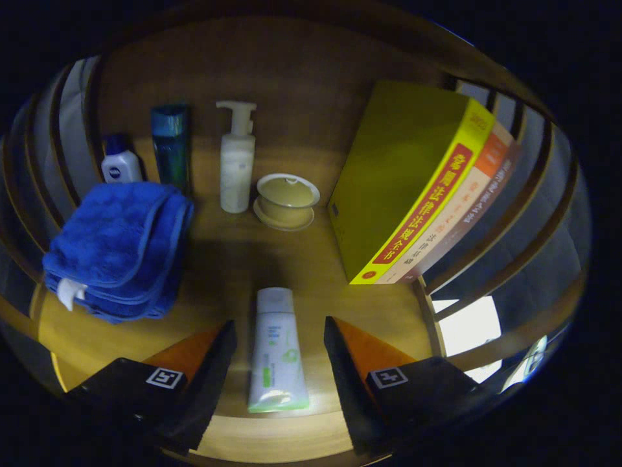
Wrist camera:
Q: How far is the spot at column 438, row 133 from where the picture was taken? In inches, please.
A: 5.7 inches
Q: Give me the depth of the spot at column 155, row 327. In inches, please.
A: 7.6 inches
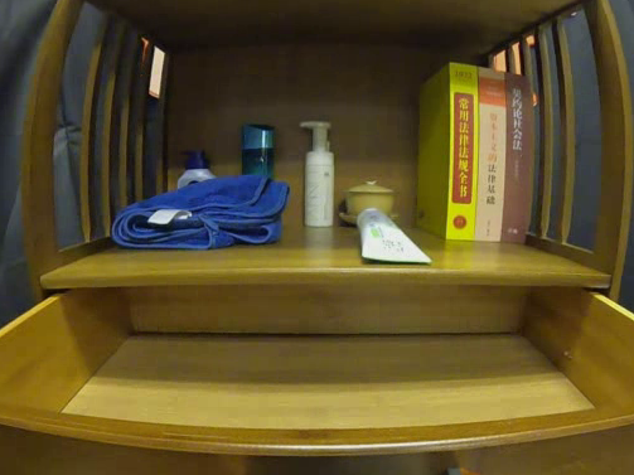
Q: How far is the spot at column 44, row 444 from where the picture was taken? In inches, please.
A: 5.3 inches
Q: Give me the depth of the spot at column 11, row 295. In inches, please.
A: 35.7 inches
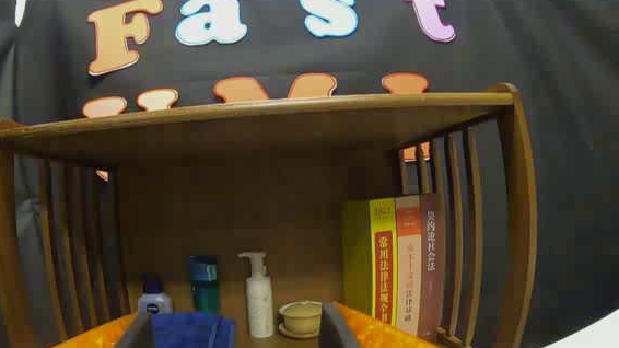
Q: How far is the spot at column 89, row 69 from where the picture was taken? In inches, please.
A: 44.0 inches
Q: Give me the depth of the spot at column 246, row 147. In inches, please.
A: 22.3 inches
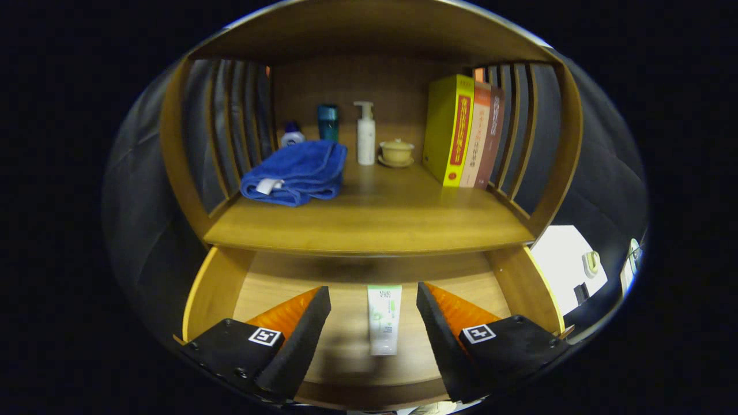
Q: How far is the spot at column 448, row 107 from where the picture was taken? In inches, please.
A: 12.8 inches
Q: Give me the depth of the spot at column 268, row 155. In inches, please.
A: 17.6 inches
